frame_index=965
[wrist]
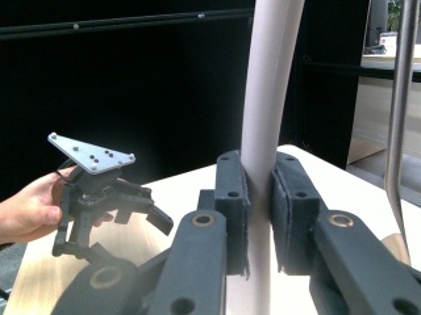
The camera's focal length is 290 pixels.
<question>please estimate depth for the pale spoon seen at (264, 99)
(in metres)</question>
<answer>The distance between the camera and the pale spoon seen at (264, 99) comes out to 0.08 m.</answer>
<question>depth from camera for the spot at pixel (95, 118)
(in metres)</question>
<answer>The spot at pixel (95, 118) appears at a camera distance of 1.26 m.</answer>
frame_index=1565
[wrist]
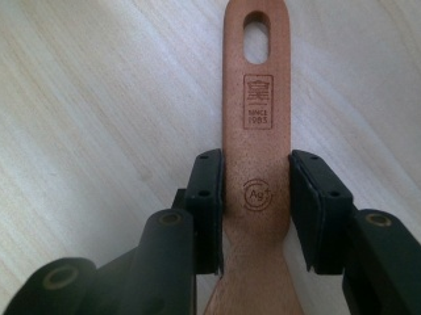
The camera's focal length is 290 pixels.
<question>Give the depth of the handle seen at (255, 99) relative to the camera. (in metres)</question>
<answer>The estimated depth of the handle seen at (255, 99) from the camera is 0.10 m.</answer>
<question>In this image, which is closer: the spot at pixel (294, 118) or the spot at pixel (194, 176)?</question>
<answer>Out of the spot at pixel (294, 118) and the spot at pixel (194, 176), closest to the camera is the spot at pixel (194, 176).</answer>
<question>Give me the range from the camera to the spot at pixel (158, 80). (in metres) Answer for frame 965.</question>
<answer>Looking through the camera, the spot at pixel (158, 80) is about 1.32 m away.</answer>
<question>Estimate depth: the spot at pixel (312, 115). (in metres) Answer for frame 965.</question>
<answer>The spot at pixel (312, 115) is at a depth of 1.48 m.</answer>
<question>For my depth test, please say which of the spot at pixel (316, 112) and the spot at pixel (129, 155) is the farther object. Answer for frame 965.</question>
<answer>Of the spot at pixel (316, 112) and the spot at pixel (129, 155), the more distant from the viewpoint is the spot at pixel (316, 112).</answer>
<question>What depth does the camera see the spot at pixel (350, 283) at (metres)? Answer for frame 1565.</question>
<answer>The distance between the camera and the spot at pixel (350, 283) comes out to 0.07 m.</answer>
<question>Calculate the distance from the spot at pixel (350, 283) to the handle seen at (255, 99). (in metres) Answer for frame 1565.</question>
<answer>The distance from the spot at pixel (350, 283) to the handle seen at (255, 99) is 0.06 m.</answer>
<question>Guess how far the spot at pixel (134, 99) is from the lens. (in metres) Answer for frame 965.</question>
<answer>Relative to the camera, the spot at pixel (134, 99) sits at a depth of 1.31 m.</answer>
